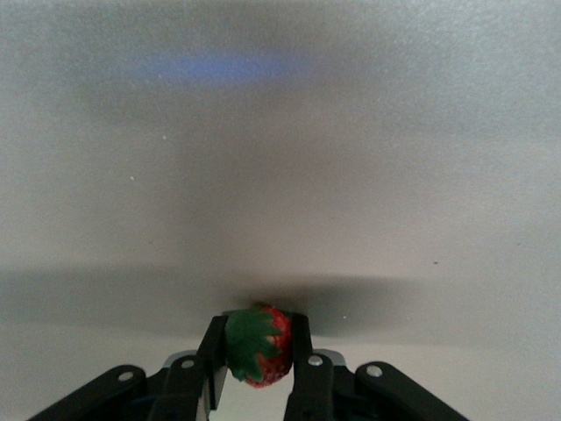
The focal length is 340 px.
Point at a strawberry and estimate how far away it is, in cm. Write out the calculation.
Pixel: (259, 331)
Edges: (258, 307), (258, 387)
Apparent span = 387 - 307 = 80 px
Physical span ~ 3.1 cm
Distance from the camera = focal length * physical span / apparent span = 340 * 3.1 / 80 = 13.2 cm
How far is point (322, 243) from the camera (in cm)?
13.1
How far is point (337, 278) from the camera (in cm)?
14.0
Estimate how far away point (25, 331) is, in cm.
17.2
